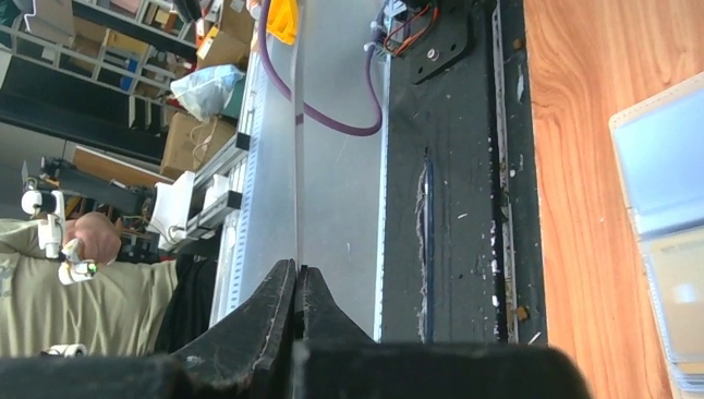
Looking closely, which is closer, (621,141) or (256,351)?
(256,351)

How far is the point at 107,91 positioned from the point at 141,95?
1.147ft

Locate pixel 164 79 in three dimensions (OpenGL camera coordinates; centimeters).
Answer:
(-207.1, 132.5, -503.9)

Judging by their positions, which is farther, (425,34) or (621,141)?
(425,34)

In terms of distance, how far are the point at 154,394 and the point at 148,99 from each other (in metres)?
5.61

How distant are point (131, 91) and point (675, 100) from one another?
5.49 meters

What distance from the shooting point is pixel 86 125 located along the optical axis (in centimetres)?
436.9

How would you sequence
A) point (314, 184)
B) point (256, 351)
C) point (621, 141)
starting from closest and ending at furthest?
point (256, 351) < point (621, 141) < point (314, 184)

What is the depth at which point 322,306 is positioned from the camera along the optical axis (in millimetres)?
102

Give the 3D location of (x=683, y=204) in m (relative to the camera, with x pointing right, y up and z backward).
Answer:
(0.158, -0.003, -0.234)

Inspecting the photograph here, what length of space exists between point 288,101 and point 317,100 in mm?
99

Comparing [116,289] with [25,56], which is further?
[25,56]

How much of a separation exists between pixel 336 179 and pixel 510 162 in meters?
0.23

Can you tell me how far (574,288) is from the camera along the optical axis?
0.902 ft

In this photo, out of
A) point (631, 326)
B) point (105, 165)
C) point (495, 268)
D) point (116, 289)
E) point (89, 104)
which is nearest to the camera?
point (631, 326)

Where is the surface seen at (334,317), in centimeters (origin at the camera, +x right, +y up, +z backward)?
(-0.4, -2.4, -9.5)

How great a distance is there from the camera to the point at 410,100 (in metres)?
0.45

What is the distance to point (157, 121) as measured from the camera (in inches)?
201.86

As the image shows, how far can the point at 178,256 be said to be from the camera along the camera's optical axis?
45.57 inches

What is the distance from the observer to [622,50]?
0.29 meters

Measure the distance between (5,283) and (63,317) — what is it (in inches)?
4.95

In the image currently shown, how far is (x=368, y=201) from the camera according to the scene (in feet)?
1.54

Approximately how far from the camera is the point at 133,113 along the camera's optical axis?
16.343ft
